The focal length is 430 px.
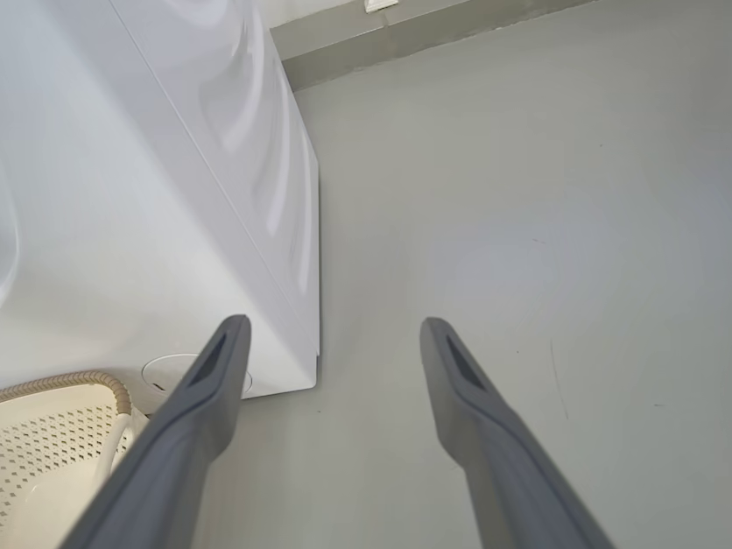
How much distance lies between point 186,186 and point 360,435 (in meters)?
0.264

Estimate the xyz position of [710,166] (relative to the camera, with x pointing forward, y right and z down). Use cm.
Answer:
(48.1, 36.9, -11.6)

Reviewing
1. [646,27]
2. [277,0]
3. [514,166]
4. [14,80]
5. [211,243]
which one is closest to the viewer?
[14,80]

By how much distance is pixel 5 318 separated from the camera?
0.307m

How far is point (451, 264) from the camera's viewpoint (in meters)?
0.485

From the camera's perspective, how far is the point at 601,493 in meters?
0.317

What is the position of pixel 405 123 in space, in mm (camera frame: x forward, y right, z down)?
(681, 64, -240)

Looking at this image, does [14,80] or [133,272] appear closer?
[14,80]

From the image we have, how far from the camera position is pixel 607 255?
1.457 feet

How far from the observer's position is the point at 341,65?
789 mm

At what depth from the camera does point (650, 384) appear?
1.168 ft

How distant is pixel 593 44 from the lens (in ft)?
2.270

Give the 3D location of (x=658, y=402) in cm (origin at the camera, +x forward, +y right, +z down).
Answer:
(34.6, 22.1, 9.7)

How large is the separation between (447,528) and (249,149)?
1.099 ft

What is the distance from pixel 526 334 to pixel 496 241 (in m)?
0.121

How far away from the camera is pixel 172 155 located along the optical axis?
9.07 inches

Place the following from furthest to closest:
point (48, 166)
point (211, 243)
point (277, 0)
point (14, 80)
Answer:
point (277, 0)
point (211, 243)
point (48, 166)
point (14, 80)

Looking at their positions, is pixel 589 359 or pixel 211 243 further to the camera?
pixel 589 359

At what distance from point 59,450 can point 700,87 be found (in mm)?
884

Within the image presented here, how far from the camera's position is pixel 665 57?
0.626 metres

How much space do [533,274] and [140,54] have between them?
0.393 meters

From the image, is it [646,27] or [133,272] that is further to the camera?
[646,27]

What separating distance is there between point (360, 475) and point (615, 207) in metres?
0.380
